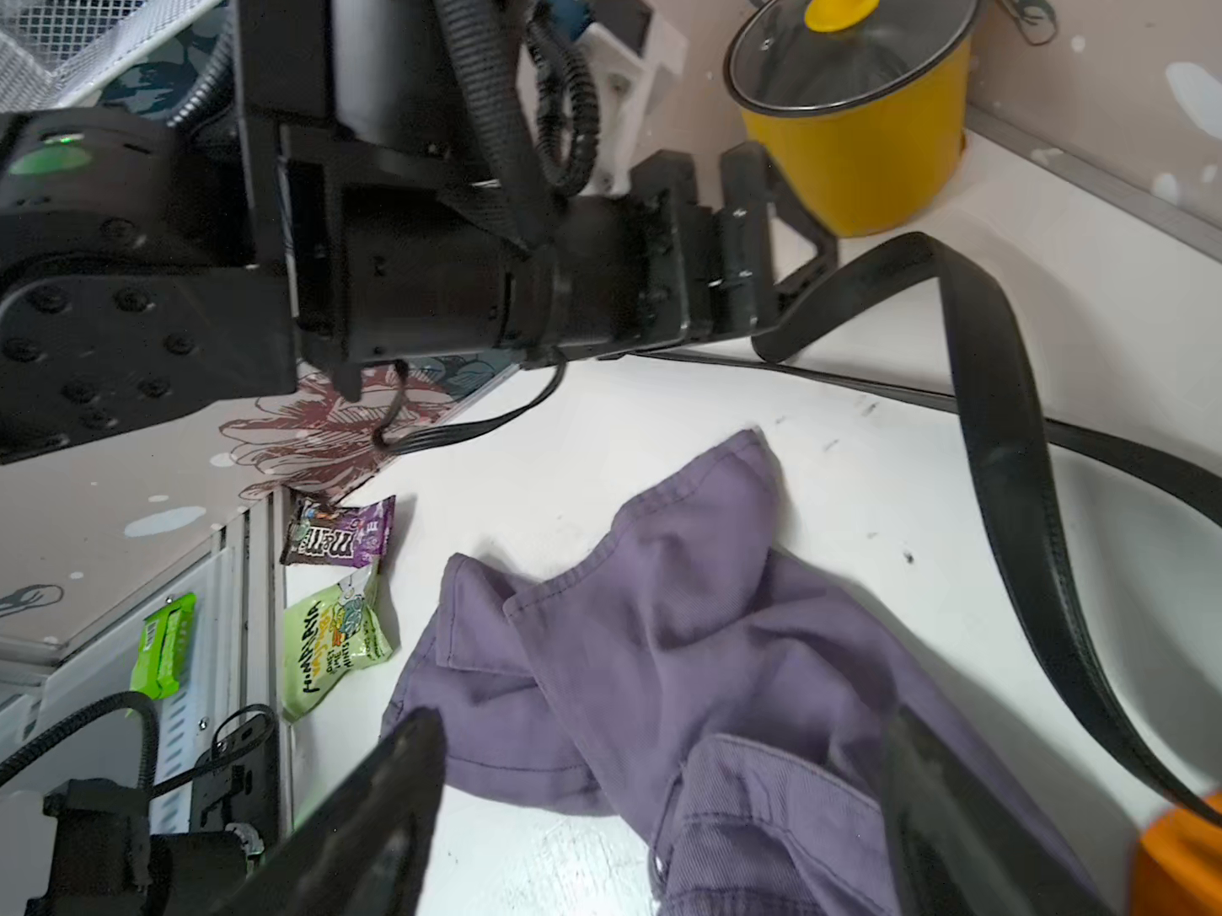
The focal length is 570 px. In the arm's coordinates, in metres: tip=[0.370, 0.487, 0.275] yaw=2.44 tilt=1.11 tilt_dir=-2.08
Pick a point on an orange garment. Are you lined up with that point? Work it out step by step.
Orange garment: at (1200, 879)
Spot straight below the gripper: (821, 800)
Gap right in the picture ≈ 0.140 m
Gap up in the picture ≈ -0.023 m
Picture right, in the arm's axes = (cos(yaw), sin(yaw)) = (cos(2.44), sin(2.44)) = (-0.764, 0.645)
Picture up, in the arm's axes = (-sin(yaw), cos(yaw)) = (-0.645, -0.764)
Move = gap right * picture right + gap up * picture up = 0.140 * (-0.764, 0.645) + (-0.023) * (-0.645, -0.764) = (-0.092, 0.108) m
Goal = tip + move = (0.370, 0.487) + (-0.092, 0.108) = (0.278, 0.595) m
Length of the move = sqrt((-0.092)^2 + 0.108^2) = 0.142 m
Lined up (within 0.02 m)? 0.142 >= 0.02, so no
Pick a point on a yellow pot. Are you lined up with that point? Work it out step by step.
Yellow pot: at (846, 61)
Spot straight below the gripper: (821, 800)
Gap right in the picture ≈ 0.084 m
Gap up in the picture ≈ 0.383 m
Picture right, in the arm's axes = (cos(yaw), sin(yaw)) = (cos(2.44), sin(2.44)) = (-0.764, 0.645)
Picture up, in the arm's axes = (-sin(yaw), cos(yaw)) = (-0.645, -0.764)
Move = gap right * picture right + gap up * picture up = 0.084 * (-0.764, 0.645) + 0.383 * (-0.645, -0.764) = (-0.311, -0.238) m
Goal = tip + move = (0.370, 0.487) + (-0.311, -0.238) = (0.059, 0.249) m
Length of the move = sqrt((-0.311)^2 + (-0.238)^2) = 0.392 m
Lined up (within 0.02 m)? 0.392 >= 0.02, so no
